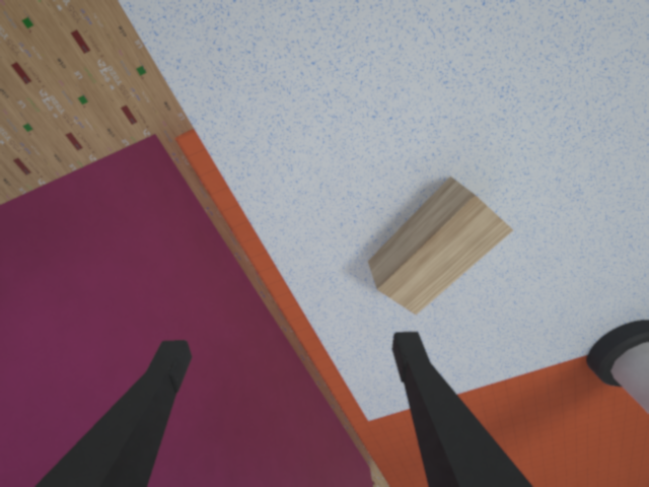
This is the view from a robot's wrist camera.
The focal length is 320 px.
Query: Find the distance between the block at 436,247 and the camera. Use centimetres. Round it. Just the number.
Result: 24
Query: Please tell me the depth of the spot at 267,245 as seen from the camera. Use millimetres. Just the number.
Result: 287
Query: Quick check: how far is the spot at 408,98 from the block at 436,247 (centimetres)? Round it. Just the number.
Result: 11
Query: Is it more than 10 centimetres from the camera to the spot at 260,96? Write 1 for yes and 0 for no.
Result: 1
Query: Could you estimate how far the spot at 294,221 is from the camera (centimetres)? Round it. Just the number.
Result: 28
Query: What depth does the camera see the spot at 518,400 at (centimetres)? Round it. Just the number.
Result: 42
